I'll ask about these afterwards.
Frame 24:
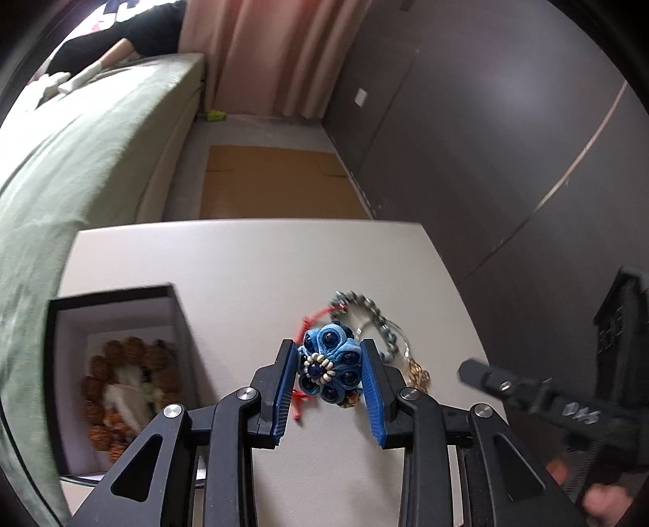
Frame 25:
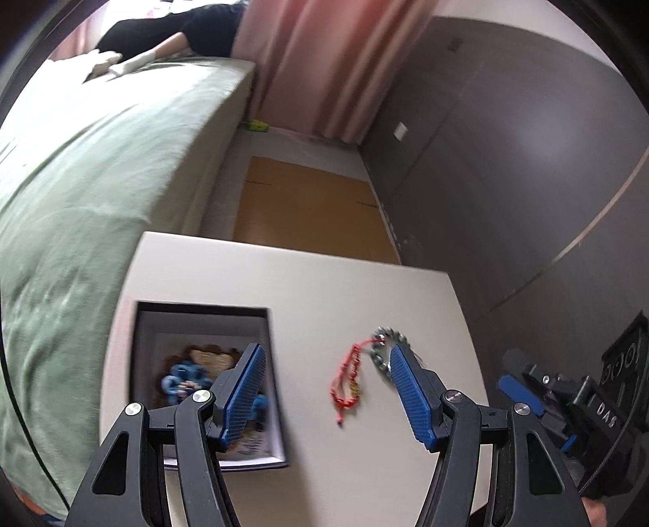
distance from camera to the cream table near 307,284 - 27.3 centimeters
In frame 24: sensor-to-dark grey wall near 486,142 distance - 48.4 centimeters
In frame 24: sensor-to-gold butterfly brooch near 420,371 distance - 20.3 centimeters
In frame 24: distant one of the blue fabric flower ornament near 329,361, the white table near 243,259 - the white table
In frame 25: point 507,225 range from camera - 56.4 centimeters
